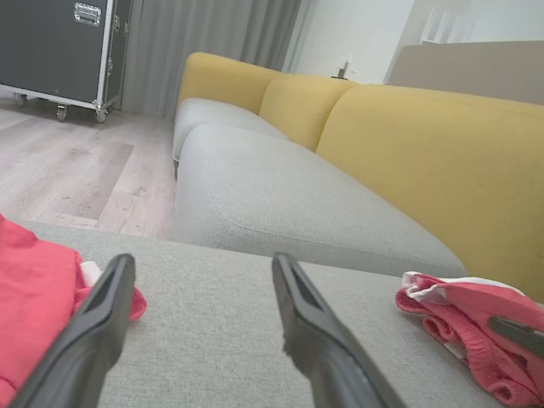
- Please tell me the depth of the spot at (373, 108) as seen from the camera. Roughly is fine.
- 55in.
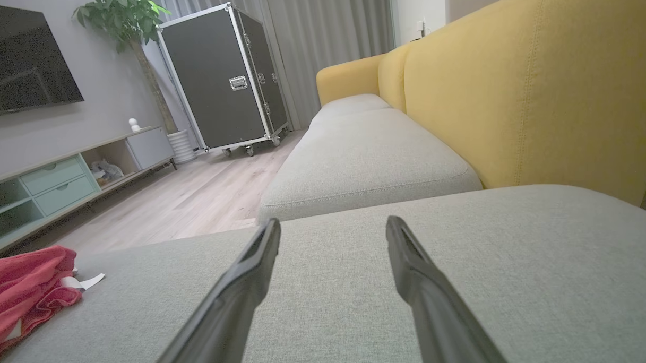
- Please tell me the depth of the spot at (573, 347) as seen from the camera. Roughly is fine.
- 7in.
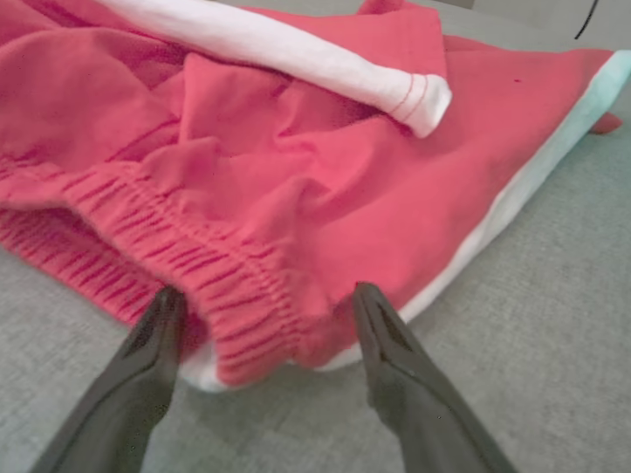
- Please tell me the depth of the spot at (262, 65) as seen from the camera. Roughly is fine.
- 7in.
